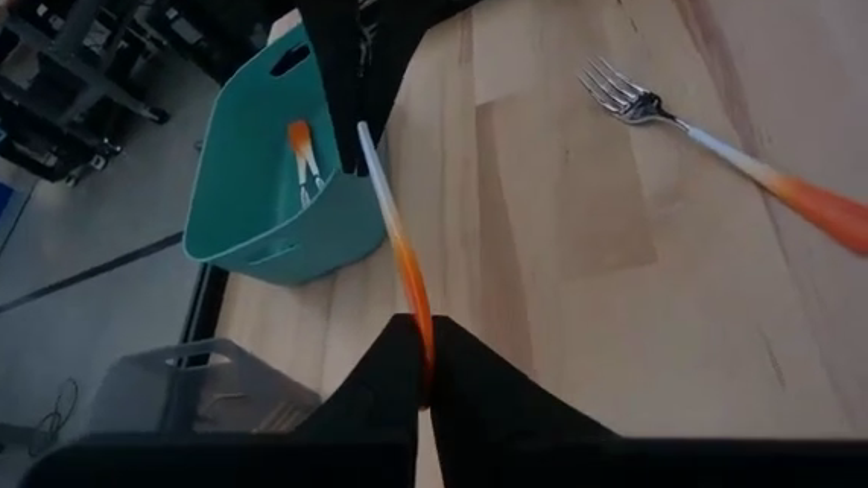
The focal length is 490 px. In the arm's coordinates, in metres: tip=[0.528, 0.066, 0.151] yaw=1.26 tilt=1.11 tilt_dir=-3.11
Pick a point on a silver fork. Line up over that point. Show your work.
Silver fork: pixel (835, 213)
Spot straight below the gripper: (612, 479)
Offset right in the picture ≈ 0.116 m
Offset up in the picture ≈ 0.084 m
Picture right, in the arm's axes = (cos(yaw), sin(yaw)) = (cos(1.26), sin(1.26)) = (0.306, 0.952)
Picture up, in the arm's axes = (-sin(yaw), cos(yaw)) = (-0.952, 0.306)
Move = offset right * picture right + offset up * picture up = 0.116 * (0.306, 0.952) + 0.084 * (-0.952, 0.306) = (-0.044, 0.136) m
New position = tip + move = (0.528, 0.066) + (-0.044, 0.136) = (0.484, 0.202) m
Length of the move = sqrt((-0.044)^2 + 0.136^2) = 0.143 m
Lined up before the move (within 0.02 m)? 0.143 >= 0.02, so no
